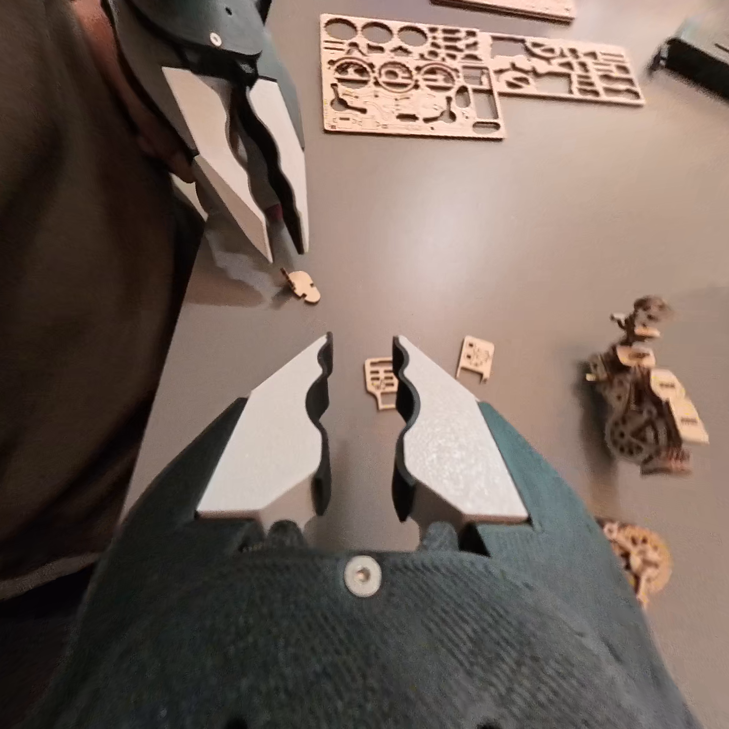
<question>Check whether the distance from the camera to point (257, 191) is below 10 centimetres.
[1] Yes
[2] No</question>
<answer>2</answer>
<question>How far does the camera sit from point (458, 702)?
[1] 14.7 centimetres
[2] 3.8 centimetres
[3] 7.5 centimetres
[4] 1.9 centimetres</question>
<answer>2</answer>
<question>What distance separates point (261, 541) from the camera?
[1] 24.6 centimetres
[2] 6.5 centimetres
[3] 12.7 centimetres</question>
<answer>2</answer>
